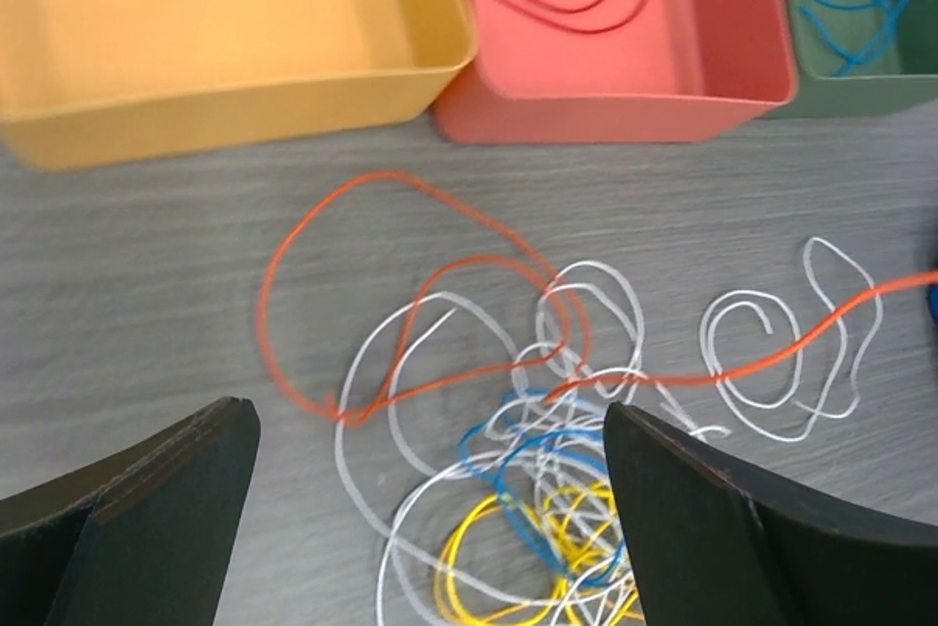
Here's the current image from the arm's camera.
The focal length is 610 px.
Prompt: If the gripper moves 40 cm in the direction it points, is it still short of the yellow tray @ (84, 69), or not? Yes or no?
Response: no

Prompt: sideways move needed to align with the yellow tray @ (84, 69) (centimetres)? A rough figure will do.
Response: left: 14 cm

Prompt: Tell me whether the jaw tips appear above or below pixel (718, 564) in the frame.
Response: above

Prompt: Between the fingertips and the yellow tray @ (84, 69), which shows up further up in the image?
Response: the yellow tray @ (84, 69)

